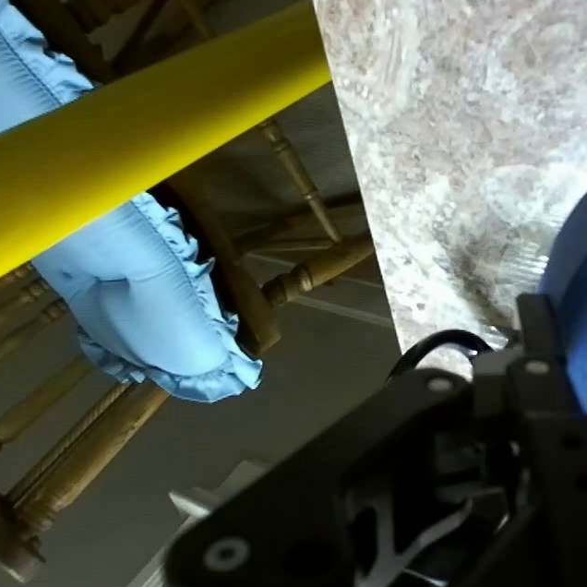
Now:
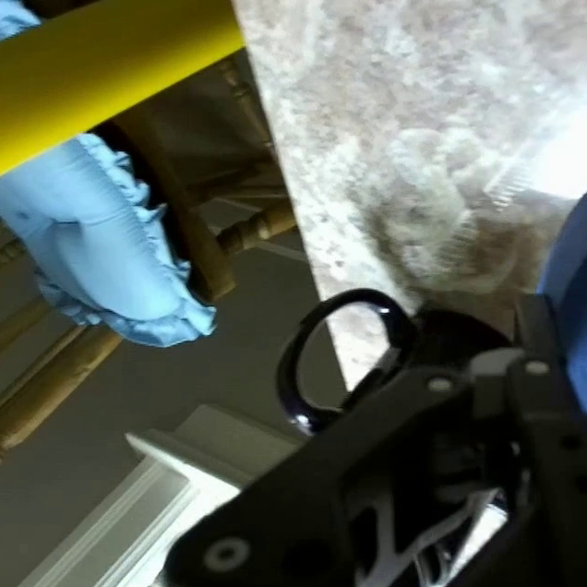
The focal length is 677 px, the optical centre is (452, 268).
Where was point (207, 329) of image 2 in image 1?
[253, 382]
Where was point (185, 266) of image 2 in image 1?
[233, 319]
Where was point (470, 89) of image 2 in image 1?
[573, 123]
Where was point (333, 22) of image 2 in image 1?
[429, 64]
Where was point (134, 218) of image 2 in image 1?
[183, 273]
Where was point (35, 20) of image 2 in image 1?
[89, 84]
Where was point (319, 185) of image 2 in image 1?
[404, 227]
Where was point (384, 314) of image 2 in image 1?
[472, 356]
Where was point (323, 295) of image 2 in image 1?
[403, 341]
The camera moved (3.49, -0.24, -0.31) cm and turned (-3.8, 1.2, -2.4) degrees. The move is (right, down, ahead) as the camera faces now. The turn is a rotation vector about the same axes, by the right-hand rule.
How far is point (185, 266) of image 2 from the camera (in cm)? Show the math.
Match in image 1: (233, 319)
Lens distortion: small
Corrected for the turn = (233, 319) rotated by (3.8, -1.2, 2.4) degrees = (217, 265)
Disparity in x = 217 - 185 = 32 px
Pixels from centre = 217 - 452 = -235 px
Depth = (focal length × move right - pixels from centre × move ahead) / disparity = (677 × 3.49 - (-235) × (-0.31)) / 32 = (2362.73 - 72.85) / 32 = 2289.88 / 32 = 71.6 cm
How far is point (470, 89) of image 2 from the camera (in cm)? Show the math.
Match in image 1: (573, 123)
Lens distortion: small
Corrected for the turn = (573, 123) rotated by (3.8, -1.2, 2.4) degrees = (567, 81)
Disparity in x = 567 - 470 = 97 px
Pixels from centre = 567 - 452 = 115 px
Depth = (focal length × move right - pixels from centre × move ahead) / disparity = (677 × 3.49 - 115 × (-0.31)) / 97 = (2362.73 - (-35.65)) / 97 = 2398.38 / 97 = 24.7 cm
